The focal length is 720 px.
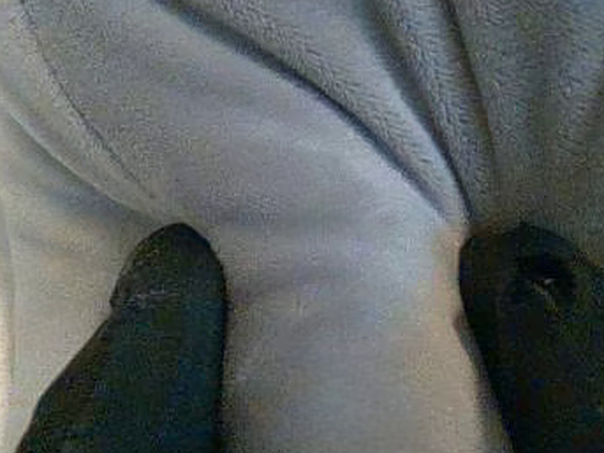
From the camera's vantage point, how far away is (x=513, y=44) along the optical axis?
8.2 cm

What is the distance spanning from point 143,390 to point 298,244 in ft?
0.087

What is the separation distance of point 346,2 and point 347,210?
2.4 cm

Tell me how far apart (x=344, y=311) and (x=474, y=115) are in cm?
2.9

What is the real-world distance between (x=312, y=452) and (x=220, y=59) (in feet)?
0.148

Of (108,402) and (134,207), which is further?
(134,207)

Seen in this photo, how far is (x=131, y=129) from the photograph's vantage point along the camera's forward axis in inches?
3.52

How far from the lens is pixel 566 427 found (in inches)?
2.61

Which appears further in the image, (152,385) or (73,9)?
(73,9)

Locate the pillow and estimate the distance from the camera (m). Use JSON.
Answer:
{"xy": [342, 282], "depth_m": 0.080}

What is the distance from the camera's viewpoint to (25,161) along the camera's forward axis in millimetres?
107

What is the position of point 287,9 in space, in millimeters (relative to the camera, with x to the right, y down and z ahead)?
(-2, -25, 83)

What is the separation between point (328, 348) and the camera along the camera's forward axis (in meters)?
0.076

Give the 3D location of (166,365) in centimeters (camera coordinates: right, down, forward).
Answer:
(-1.2, 1.3, 6.7)

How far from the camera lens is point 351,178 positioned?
0.279ft

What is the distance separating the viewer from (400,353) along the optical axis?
3.01 inches

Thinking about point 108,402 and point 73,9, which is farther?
point 73,9

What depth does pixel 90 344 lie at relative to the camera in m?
0.072
